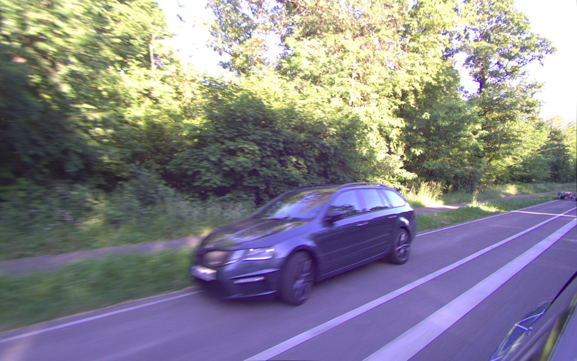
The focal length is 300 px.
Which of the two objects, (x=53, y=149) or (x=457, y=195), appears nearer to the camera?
(x=53, y=149)

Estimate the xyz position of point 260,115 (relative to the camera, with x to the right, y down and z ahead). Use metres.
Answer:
(-0.89, -2.16, 10.87)

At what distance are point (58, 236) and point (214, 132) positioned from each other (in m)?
5.23

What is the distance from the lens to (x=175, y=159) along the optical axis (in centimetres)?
1179

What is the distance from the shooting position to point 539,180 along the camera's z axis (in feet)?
139

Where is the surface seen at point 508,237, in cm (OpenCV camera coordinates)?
(584, 150, 776)

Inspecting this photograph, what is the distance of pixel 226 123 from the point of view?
11308mm

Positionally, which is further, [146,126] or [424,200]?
[424,200]

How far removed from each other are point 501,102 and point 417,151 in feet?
49.6

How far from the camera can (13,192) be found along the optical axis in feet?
24.2

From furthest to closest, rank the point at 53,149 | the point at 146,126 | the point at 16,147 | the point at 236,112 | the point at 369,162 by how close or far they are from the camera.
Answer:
the point at 369,162, the point at 146,126, the point at 236,112, the point at 53,149, the point at 16,147

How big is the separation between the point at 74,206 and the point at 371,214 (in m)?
7.05

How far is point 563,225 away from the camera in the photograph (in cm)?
977

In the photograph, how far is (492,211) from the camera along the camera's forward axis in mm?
14238

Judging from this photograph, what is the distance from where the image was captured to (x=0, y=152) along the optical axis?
27.7ft

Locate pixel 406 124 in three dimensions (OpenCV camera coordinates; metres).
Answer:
(8.82, -3.67, 21.63)

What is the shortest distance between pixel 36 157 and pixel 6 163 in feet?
2.47

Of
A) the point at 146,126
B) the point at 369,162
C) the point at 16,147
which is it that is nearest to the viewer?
the point at 16,147

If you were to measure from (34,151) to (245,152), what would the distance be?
5.85m

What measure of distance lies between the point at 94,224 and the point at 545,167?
6150 centimetres

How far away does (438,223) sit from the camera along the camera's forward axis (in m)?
10.6

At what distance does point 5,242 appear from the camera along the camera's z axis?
6.14 metres

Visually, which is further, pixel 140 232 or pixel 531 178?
pixel 531 178
